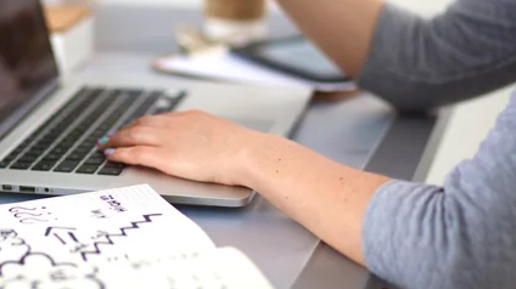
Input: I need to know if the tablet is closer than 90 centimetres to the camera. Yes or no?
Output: No.
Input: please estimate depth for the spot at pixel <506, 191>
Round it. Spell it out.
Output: One hundred ten centimetres.
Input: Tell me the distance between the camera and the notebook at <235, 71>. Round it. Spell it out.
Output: One hundred fifty-three centimetres.
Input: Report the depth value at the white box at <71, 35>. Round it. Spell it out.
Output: One hundred fifty-five centimetres.
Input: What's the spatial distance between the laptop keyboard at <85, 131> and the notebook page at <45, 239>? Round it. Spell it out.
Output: Twenty-two centimetres.
